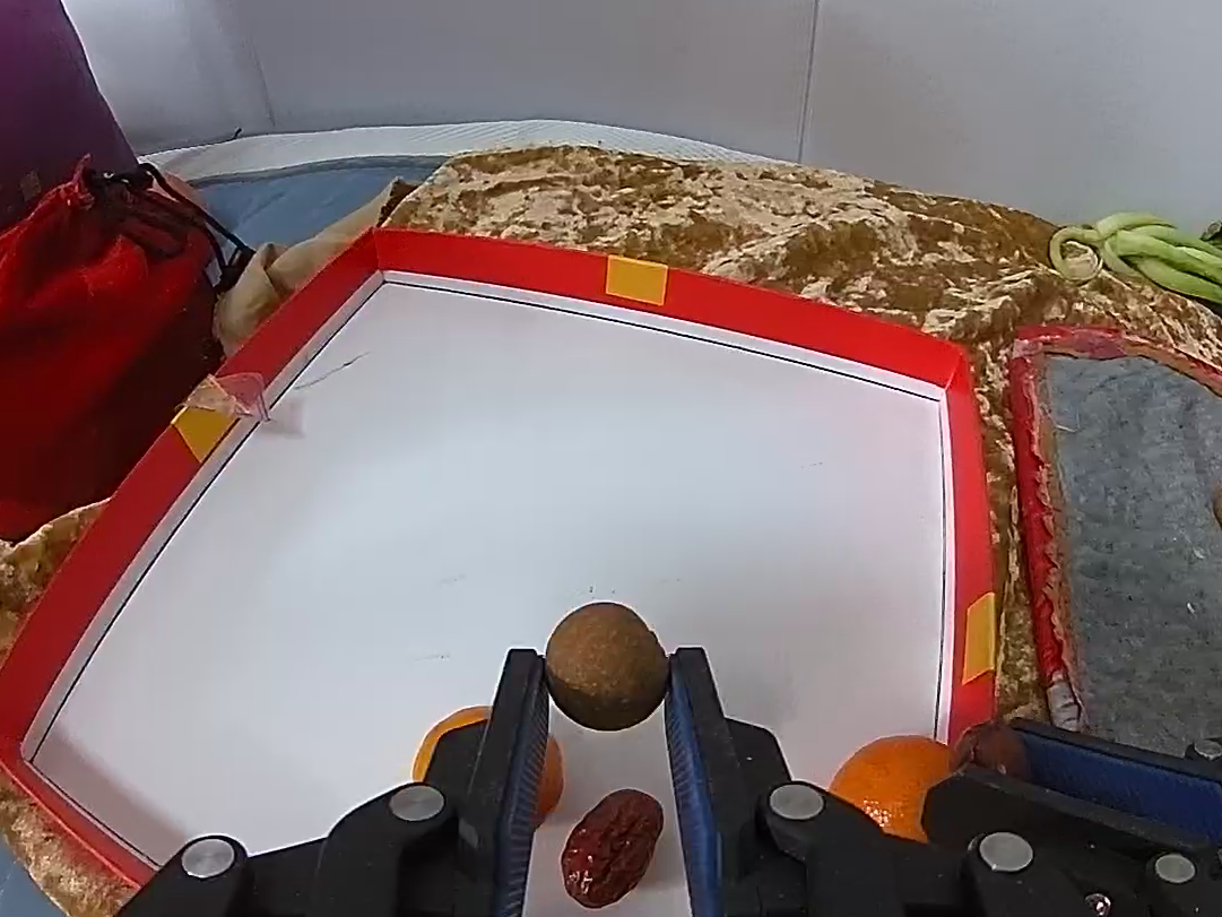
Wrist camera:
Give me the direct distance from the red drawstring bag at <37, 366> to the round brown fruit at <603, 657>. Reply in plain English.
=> Taking depth into account, the red drawstring bag at <37, 366> and the round brown fruit at <603, 657> are 22.4 cm apart.
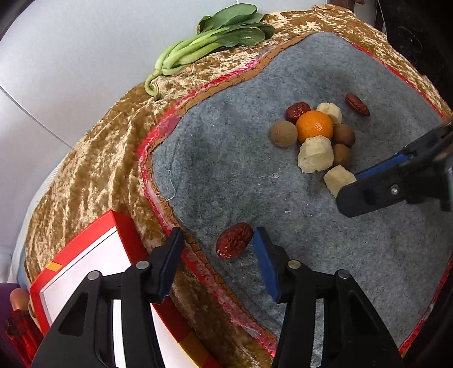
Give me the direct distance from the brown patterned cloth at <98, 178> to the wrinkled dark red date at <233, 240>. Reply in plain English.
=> Taking depth into account, the brown patterned cloth at <98, 178> and the wrinkled dark red date at <233, 240> are 16.4 cm apart.
